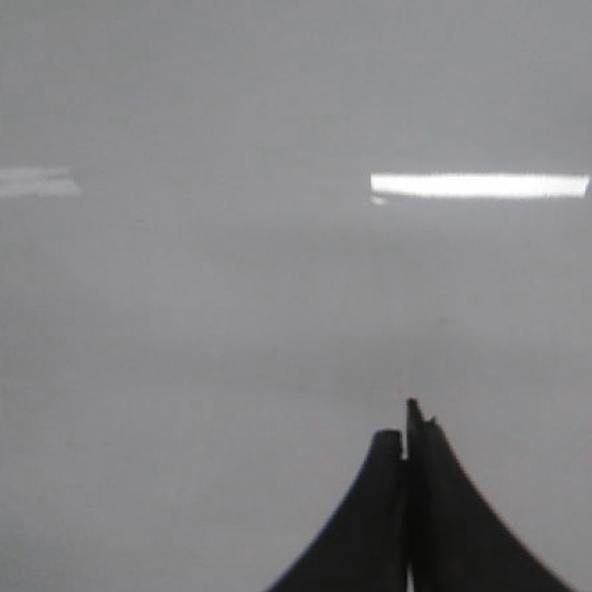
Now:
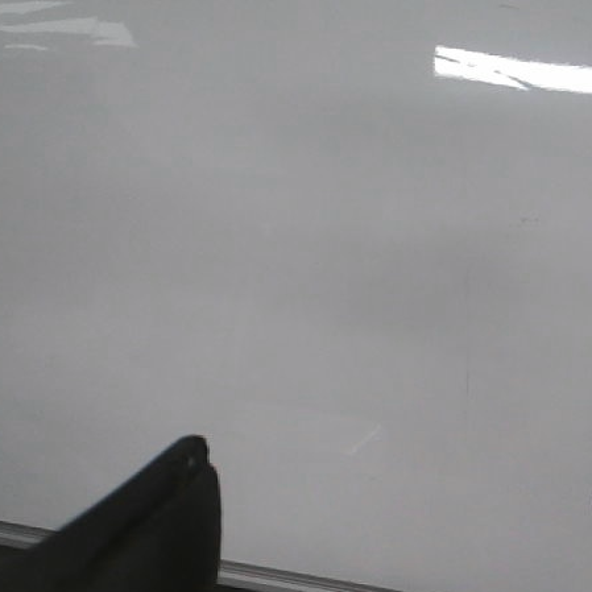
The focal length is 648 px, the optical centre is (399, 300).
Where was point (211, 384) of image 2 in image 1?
[169, 512]
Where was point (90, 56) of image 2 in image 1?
[43, 209]
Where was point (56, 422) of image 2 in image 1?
[11, 569]
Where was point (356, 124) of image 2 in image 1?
[295, 250]
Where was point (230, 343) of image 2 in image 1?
[186, 468]
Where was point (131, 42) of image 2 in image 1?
[82, 195]
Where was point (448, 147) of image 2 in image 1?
[381, 263]
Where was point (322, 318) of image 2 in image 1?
[276, 433]
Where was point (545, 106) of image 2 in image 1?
[462, 221]
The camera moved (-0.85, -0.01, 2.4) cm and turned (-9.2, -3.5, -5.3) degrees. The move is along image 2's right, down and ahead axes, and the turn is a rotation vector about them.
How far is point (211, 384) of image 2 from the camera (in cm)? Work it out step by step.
Same point in image 1: (169, 512)
Lens distortion: small
With the camera's turn undone = (169, 512) rotated by (9.2, 3.5, 5.3) degrees = (207, 380)
Shift in x = 207 - 211 = -4 px, too small to triangulate
Estimated depth ≈ 38.5 cm
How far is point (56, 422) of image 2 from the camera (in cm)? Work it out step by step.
Same point in image 1: (11, 569)
Lens distortion: small
With the camera's turn undone = (11, 569) rotated by (9.2, 3.5, 5.3) degrees = (63, 415)
Shift in x = 63 - 56 = 7 px, too small to triangulate
Estimated depth ≈ 40.7 cm
